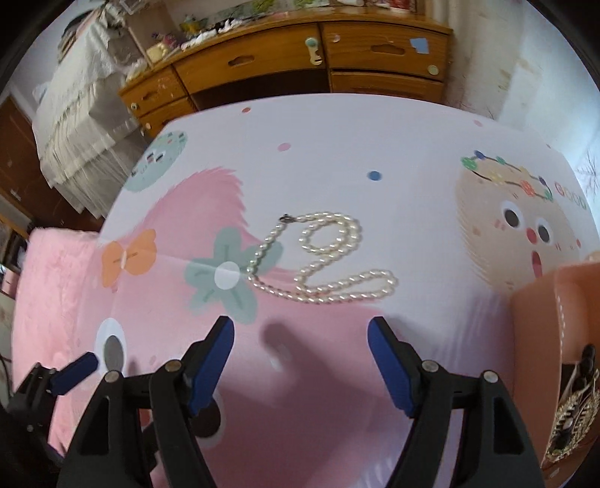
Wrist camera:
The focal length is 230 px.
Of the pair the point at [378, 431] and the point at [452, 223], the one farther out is the point at [452, 223].
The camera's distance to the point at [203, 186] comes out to 20.1 centimeters.
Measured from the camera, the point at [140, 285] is 17.2 centimeters away.
